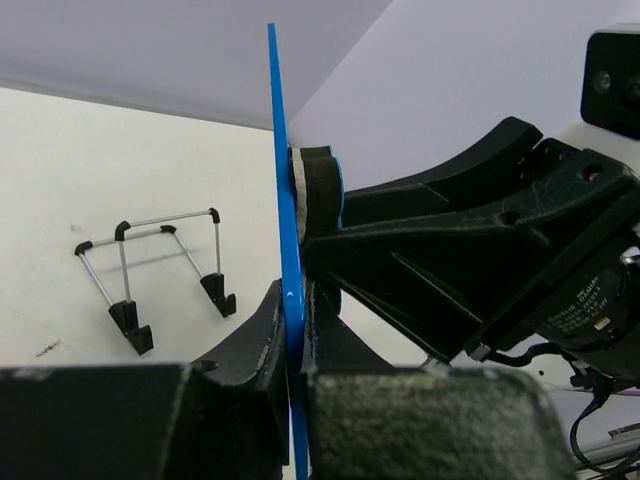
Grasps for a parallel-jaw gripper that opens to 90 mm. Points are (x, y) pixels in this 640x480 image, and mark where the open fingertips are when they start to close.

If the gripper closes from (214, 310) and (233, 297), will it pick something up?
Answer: Yes

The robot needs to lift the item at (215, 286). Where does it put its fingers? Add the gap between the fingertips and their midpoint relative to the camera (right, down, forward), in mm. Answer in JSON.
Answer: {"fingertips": [[207, 305], [231, 289]], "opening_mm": 59, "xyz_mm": [-152, 82, 609]}

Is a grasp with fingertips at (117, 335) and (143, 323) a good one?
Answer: Yes

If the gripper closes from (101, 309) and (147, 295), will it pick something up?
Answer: Yes

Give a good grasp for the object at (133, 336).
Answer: [[103, 313], [144, 296]]

